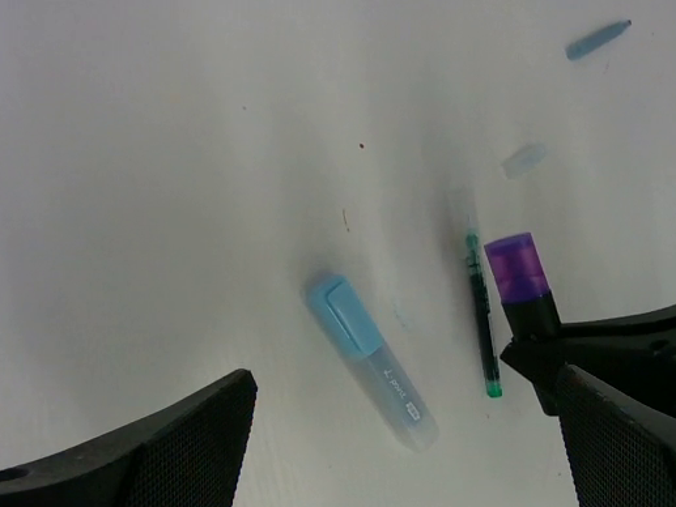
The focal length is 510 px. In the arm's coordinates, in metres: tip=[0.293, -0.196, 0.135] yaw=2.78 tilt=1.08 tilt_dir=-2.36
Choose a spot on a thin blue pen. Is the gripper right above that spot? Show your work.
Thin blue pen: at (596, 39)
Where the gripper would land: (246, 364)
Error right in the picture ≈ 0.297 m
Error up in the picture ≈ 0.267 m
Picture right, in the arm's axes = (cos(yaw), sin(yaw)) = (cos(2.78), sin(2.78)) = (-0.935, 0.354)
Picture up, in the arm's axes = (-sin(yaw), cos(yaw)) = (-0.354, -0.935)
Move = error right × picture right + error up × picture up = 0.297 × (-0.935, 0.354) + 0.267 × (-0.354, -0.935) = (-0.372, -0.145) m
Goal = tip + move = (0.293, -0.196) + (-0.372, -0.145) = (-0.079, -0.341) m
Distance to move = √((-0.372)² + (-0.145)²) = 0.399 m
Lined up (within 0.02 m)? 0.399 ≥ 0.02, so no
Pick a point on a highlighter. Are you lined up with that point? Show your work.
Highlighter: at (369, 358)
Where the gripper would land: (246, 364)
Error right in the picture ≈ 0.064 m
Error up in the picture ≈ 0.002 m
Picture right, in the arm's axes = (cos(yaw), sin(yaw)) = (cos(2.78), sin(2.78)) = (-0.935, 0.354)
Picture up, in the arm's axes = (-sin(yaw), cos(yaw)) = (-0.354, -0.935)
Move = error right × picture right + error up × picture up = 0.064 × (-0.935, 0.354) + 0.002 × (-0.354, -0.935) = (-0.061, 0.021) m
Goal = tip + move = (0.293, -0.196) + (-0.061, 0.021) = (0.232, -0.175) m
Distance to move = √((-0.061)² + 0.021²) = 0.065 m
Lined up (within 0.02 m)? 0.065 ≥ 0.02, so no
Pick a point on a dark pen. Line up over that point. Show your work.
Dark pen: at (483, 312)
Where the gripper would land: (246, 364)
Error right in the picture ≈ 0.158 m
Error up in the picture ≈ 0.029 m
Picture right, in the arm's axes = (cos(yaw), sin(yaw)) = (cos(2.78), sin(2.78)) = (-0.935, 0.354)
Picture up, in the arm's axes = (-sin(yaw), cos(yaw)) = (-0.354, -0.935)
Move = error right × picture right + error up × picture up = 0.158 × (-0.935, 0.354) + 0.029 × (-0.354, -0.935) = (-0.158, 0.029) m
Goal = tip + move = (0.293, -0.196) + (-0.158, 0.029) = (0.135, -0.167) m
Distance to move = √((-0.158)² + 0.029²) = 0.161 m
Lined up before moving (within 0.02 m)? 0.161 ≥ 0.02, so no
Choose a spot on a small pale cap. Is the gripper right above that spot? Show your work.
Small pale cap: at (523, 158)
Where the gripper would land: (246, 364)
Error right in the picture ≈ 0.204 m
Error up in the picture ≈ 0.145 m
Picture right, in the arm's axes = (cos(yaw), sin(yaw)) = (cos(2.78), sin(2.78)) = (-0.935, 0.354)
Picture up, in the arm's axes = (-sin(yaw), cos(yaw)) = (-0.354, -0.935)
Move = error right × picture right + error up × picture up = 0.204 × (-0.935, 0.354) + 0.145 × (-0.354, -0.935) = (-0.242, -0.063) m
Goal = tip + move = (0.293, -0.196) + (-0.242, -0.063) = (0.051, -0.259) m
Distance to move = √((-0.242)² + (-0.063)²) = 0.250 m
Lined up (within 0.02 m)? 0.250 ≥ 0.02, so no
